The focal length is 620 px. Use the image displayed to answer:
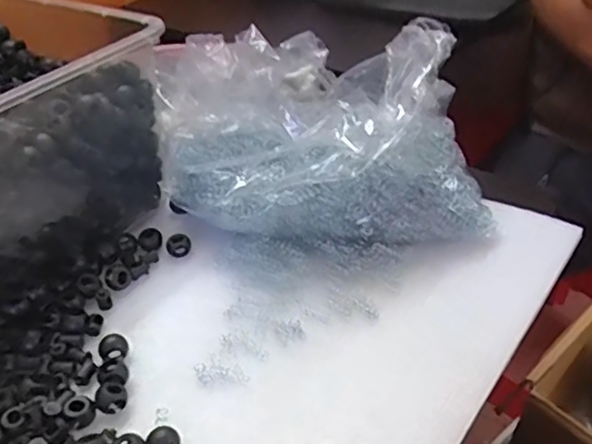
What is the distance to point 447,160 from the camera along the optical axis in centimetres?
42.6

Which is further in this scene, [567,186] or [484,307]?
[567,186]

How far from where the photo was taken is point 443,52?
0.414 metres

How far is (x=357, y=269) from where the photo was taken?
0.418 m

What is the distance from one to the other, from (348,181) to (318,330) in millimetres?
98

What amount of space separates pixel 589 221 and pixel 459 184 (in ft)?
1.258

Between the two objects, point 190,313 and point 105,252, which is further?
point 105,252

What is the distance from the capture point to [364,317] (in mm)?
389

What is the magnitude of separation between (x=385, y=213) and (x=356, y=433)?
0.149m

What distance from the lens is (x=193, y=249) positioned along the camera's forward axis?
17.96 inches

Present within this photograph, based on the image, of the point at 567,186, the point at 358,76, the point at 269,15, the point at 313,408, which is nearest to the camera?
the point at 313,408

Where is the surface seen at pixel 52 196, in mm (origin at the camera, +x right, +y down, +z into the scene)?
(-159, -17, 405)

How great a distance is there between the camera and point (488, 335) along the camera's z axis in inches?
15.16

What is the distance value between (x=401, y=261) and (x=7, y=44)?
0.373 m

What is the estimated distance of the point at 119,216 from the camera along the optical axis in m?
0.471

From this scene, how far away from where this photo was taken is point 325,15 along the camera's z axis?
2.603 feet

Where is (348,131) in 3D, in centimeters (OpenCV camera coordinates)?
(3.4, -5.8, 40.0)

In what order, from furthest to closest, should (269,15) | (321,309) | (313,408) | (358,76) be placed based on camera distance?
1. (269,15)
2. (358,76)
3. (321,309)
4. (313,408)

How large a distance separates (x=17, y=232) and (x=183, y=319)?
0.394 feet

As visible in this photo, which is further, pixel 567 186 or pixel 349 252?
pixel 567 186

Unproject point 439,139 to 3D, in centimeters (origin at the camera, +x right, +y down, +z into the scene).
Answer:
(10.0, -5.7, 43.1)

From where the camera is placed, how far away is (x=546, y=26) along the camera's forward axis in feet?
2.180

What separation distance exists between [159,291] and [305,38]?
0.265m
